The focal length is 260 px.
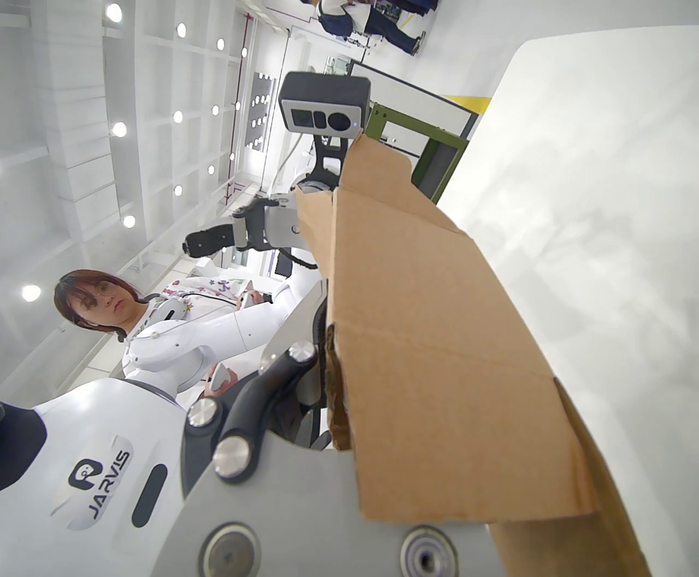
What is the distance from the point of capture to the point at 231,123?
20.579 feet

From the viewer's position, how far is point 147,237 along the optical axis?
5.126 metres

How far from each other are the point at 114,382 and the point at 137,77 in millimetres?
5573

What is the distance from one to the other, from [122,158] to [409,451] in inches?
238.85

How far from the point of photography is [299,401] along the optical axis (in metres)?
0.078

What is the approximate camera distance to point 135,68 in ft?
12.057

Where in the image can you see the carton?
(437,355)

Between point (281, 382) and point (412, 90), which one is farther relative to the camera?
point (412, 90)

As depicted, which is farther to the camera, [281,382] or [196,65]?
[196,65]

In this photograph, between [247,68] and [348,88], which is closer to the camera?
[348,88]

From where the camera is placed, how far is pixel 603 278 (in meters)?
0.231

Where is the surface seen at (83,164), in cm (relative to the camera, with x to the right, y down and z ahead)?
(-405.0, -173.2, 370.5)

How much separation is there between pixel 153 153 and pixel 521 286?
6144 millimetres

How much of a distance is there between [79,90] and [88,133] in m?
0.593

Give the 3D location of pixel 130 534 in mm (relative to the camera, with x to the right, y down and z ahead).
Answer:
(-243, 295, 255)

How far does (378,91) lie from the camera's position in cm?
126.8

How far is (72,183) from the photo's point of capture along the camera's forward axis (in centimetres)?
363.8

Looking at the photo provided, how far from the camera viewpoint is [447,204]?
52.8 centimetres
